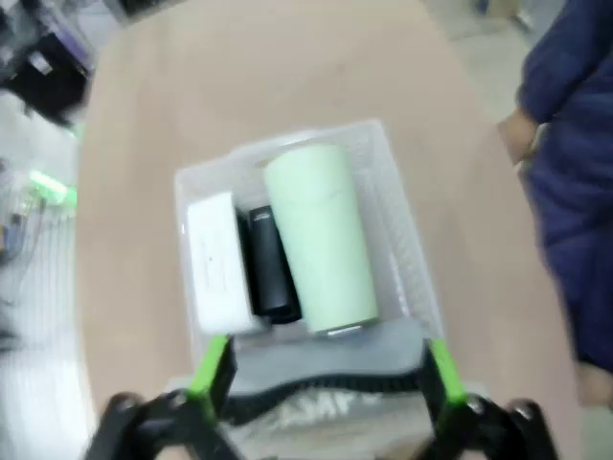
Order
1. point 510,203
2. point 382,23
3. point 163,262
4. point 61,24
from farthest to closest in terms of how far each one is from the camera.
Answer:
point 61,24 > point 382,23 > point 163,262 > point 510,203

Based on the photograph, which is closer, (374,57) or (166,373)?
(166,373)

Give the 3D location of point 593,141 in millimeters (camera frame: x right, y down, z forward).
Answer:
(273, -92, 240)

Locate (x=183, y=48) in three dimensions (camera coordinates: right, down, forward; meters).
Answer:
(-0.210, -0.319, 0.499)

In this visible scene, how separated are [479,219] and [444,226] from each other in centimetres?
4.3

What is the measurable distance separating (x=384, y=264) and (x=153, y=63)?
0.495m

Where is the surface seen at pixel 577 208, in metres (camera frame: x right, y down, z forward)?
(0.271, -0.029, 0.272)

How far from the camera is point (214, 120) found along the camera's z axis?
0.444 metres

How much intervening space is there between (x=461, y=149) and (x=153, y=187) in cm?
39.8

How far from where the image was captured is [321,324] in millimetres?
283

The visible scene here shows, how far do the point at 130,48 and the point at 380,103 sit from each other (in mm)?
480

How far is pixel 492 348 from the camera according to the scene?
1.038 ft

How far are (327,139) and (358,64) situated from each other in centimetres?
18.5

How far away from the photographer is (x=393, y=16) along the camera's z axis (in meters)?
0.456

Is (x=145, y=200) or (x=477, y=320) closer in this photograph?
(x=477, y=320)

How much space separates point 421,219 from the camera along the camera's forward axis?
367 millimetres

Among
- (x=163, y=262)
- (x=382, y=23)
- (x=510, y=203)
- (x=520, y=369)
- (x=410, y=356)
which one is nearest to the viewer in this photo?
(x=410, y=356)

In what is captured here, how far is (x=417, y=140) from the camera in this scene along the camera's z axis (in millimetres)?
394

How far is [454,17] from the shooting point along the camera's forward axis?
1492 mm

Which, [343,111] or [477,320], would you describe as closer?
[477,320]

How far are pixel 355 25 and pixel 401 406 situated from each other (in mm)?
518

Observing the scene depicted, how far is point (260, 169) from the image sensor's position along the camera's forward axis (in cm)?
35.6

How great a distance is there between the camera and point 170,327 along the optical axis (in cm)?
37.4
